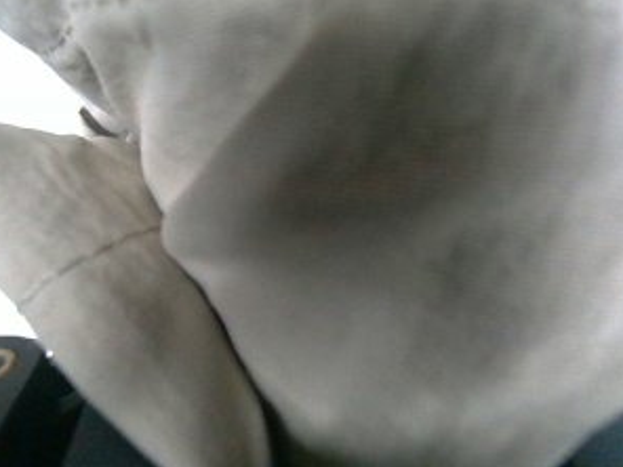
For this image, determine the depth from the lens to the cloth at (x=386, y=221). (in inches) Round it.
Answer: 2
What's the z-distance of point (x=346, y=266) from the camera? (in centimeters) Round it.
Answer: 6
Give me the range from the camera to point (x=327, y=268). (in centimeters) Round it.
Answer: 6
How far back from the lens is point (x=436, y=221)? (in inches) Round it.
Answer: 2
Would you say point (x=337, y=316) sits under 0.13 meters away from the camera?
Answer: Yes
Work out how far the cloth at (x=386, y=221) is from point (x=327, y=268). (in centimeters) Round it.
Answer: 1
